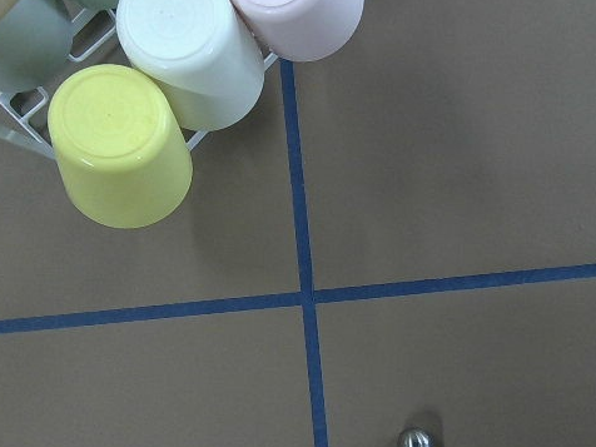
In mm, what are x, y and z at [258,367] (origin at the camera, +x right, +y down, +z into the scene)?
(-28, 105, 424)

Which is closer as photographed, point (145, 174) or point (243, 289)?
point (145, 174)

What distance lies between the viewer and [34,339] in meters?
0.435

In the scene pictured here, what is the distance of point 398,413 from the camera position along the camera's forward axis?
1.363 feet

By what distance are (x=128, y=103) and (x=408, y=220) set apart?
222 mm

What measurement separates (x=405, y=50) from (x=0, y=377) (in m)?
0.384

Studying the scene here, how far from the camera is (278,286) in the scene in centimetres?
42.8

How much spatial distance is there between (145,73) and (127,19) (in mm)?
26

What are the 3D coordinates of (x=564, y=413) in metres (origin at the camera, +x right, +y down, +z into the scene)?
(0.191, 0.137, 0.409)

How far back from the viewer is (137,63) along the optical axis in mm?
294

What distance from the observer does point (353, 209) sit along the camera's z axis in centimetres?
43.0

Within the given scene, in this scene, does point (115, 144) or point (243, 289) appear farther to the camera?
point (243, 289)

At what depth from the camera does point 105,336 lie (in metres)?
0.432

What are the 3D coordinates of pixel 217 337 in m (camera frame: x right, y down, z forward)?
(-0.059, 0.083, 0.427)

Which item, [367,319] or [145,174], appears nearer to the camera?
[145,174]

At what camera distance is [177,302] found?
0.431 m

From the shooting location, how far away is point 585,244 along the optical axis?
41.8 cm

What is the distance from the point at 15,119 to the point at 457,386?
0.383 metres

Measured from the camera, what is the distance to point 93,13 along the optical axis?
0.449 m

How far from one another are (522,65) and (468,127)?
63mm

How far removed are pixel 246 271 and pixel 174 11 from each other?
19.9 cm
